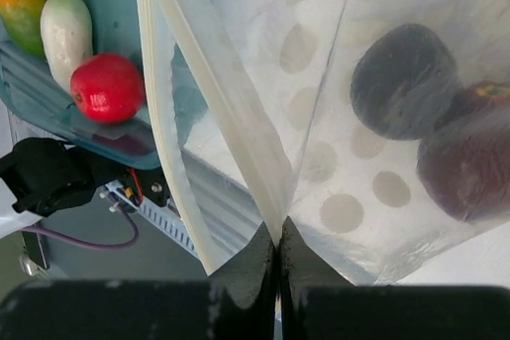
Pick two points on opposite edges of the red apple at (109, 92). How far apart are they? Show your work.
Real size ≈ 7.8 cm
Edge pixels: (92, 57), (124, 120)
Apparent size = sqrt((124 - 92)^2 + (120 - 57)^2) = 71 px
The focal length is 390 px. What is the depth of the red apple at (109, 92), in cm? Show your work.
Distance = focal length * real size / apparent size = 390 * 7.8 / 71 = 42.8 cm
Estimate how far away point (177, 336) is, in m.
0.032
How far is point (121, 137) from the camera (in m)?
0.455
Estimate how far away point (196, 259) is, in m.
0.554
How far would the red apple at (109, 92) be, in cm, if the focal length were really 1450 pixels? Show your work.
Distance = focal length * real size / apparent size = 1450 * 7.8 / 71 = 159.3 cm
